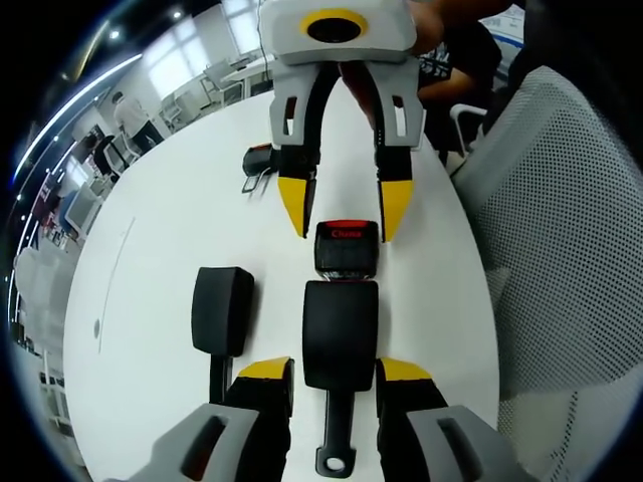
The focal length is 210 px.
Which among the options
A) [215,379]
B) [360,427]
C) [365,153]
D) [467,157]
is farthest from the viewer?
[365,153]

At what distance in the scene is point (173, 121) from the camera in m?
2.262

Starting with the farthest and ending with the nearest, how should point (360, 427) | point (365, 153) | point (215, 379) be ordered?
1. point (365, 153)
2. point (215, 379)
3. point (360, 427)

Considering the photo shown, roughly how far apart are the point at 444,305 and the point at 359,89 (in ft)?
0.579

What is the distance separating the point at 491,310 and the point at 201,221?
1.063ft

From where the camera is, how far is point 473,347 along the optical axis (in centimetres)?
12.8

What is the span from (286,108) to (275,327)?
0.163 metres

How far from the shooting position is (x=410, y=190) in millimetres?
129

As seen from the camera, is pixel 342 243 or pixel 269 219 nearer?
pixel 342 243

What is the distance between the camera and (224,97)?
54.70 inches

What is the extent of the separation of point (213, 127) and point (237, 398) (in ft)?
1.785

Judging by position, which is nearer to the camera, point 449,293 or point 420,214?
point 449,293

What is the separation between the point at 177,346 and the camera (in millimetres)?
160

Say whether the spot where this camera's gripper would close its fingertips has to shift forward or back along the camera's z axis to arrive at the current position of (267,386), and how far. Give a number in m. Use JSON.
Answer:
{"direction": "back", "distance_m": 0.043}

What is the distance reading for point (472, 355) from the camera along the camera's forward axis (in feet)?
0.410

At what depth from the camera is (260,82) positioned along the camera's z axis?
1662 mm

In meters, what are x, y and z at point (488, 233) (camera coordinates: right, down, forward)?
(0.166, -0.023, 0.179)

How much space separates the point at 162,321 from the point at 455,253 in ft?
1.013

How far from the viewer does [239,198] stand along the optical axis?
0.769ft

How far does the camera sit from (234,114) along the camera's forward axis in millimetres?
393

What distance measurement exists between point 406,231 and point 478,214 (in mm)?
99

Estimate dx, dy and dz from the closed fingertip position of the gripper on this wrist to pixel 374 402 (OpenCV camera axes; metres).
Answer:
(0.027, 0.046, 0.009)

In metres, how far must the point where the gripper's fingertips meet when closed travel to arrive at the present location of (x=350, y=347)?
0.009

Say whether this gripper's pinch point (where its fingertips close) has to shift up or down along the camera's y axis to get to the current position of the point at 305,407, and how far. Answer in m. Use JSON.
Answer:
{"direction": "down", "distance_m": 0.054}

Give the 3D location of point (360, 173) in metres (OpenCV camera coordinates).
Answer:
(0.032, -0.092, 0.223)

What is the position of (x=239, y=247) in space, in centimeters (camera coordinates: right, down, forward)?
(-9.3, -0.8, 20.1)
